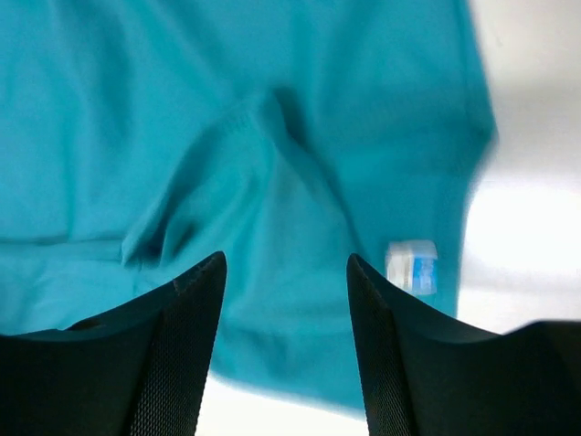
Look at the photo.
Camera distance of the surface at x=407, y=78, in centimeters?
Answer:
About 16.1cm.
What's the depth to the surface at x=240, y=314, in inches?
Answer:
It's about 9.5in away.
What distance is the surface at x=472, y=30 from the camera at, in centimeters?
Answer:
Approximately 14.6cm.
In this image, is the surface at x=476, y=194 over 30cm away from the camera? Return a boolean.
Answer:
false
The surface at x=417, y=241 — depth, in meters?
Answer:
Its depth is about 0.195m.
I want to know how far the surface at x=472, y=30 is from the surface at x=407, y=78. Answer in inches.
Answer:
roughly 1.2in
